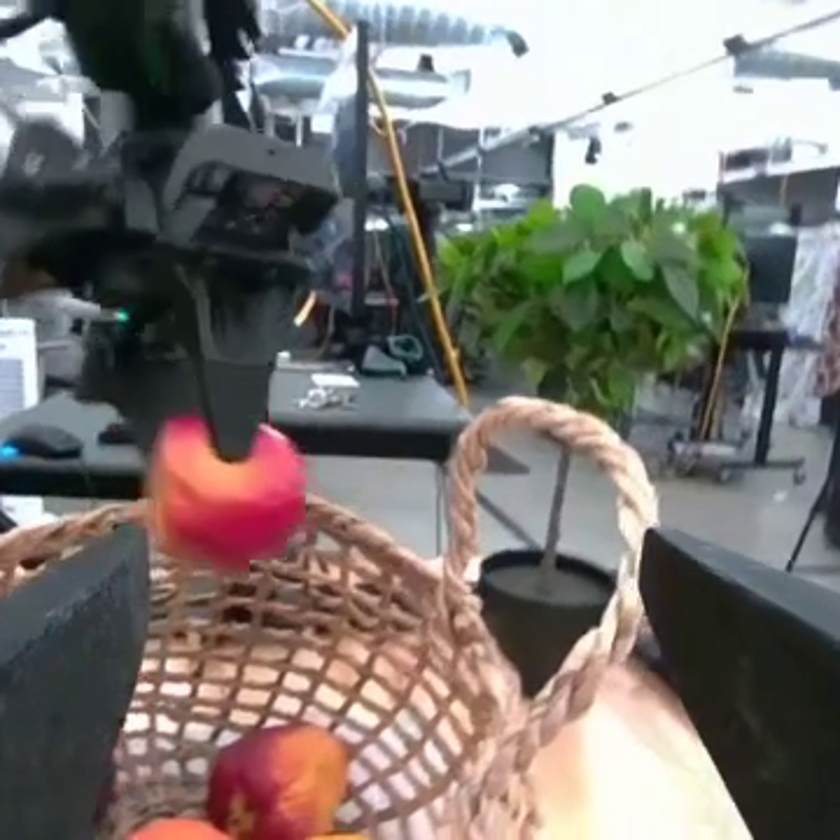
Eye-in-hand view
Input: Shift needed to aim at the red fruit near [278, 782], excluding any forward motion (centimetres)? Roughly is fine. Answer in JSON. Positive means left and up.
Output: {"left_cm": 4, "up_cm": -28}
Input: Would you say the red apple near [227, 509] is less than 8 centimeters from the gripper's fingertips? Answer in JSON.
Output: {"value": false}
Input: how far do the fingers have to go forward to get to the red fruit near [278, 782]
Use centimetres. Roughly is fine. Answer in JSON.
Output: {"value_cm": 23}
